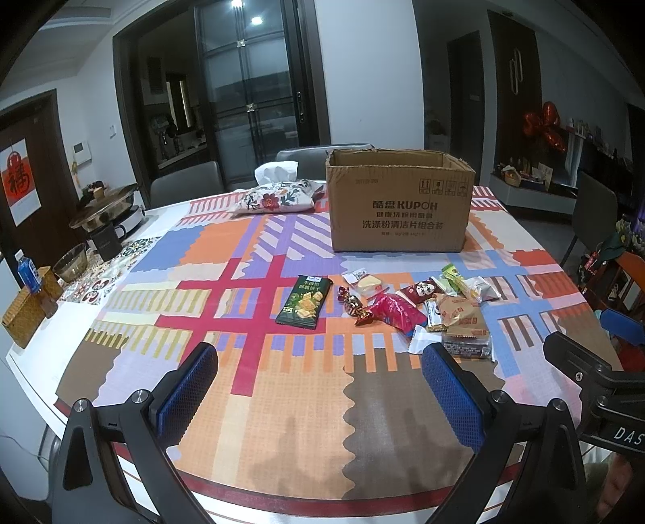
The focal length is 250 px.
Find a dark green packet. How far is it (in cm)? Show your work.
Location: (305, 301)
Endpoints: (289, 295), (321, 307)
Apparent size = √((321 - 289)² + (307 - 295)²) = 34 px
True size ≈ 4.7 cm
Distance from the camera = focal length × true size / apparent size = 250 × 4.7 / 34 = 34.6 cm
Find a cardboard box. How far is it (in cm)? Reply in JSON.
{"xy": [390, 200], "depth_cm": 35.1}
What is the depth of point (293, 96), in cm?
126.9
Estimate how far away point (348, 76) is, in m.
1.099
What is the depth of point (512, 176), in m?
1.656
